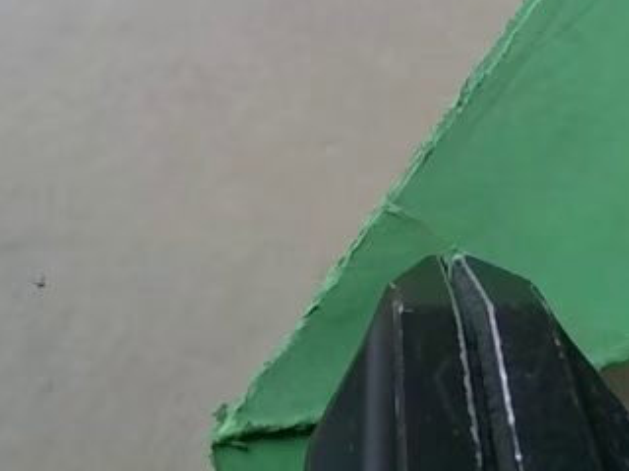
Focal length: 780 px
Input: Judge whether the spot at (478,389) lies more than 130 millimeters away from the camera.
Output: nope
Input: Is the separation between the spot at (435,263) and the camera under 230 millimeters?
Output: yep
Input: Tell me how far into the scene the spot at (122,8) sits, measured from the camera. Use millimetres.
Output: 122
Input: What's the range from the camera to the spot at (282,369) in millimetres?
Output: 99
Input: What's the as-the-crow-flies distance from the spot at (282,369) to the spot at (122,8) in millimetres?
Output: 62
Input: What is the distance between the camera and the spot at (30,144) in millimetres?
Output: 110
